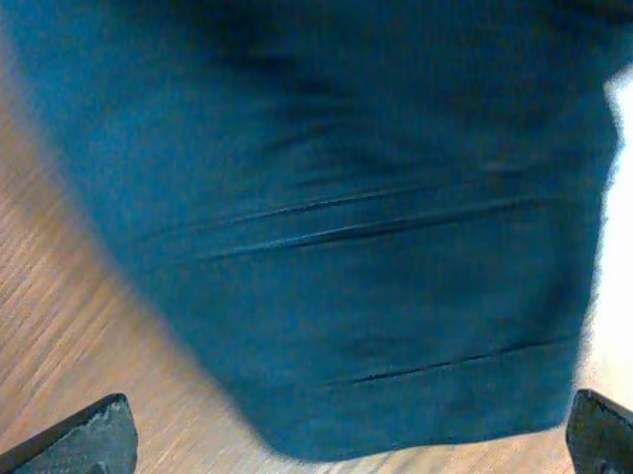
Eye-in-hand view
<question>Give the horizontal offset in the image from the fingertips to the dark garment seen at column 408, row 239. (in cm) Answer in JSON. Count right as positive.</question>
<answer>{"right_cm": 2.2}</answer>
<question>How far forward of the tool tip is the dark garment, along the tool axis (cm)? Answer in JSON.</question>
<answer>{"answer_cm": 9.6}</answer>
